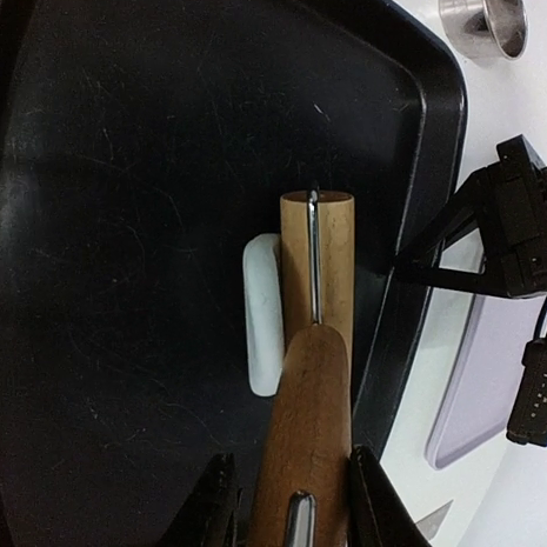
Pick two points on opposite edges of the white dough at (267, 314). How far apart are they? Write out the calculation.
Actual size ≈ 1.7 cm
Edge pixels: (244, 316), (282, 314)
Apparent size = √((282 − 244)² + (316 − 314)²) = 38 px
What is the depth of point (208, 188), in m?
0.163
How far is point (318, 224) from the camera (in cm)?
14.6
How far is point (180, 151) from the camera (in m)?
0.152
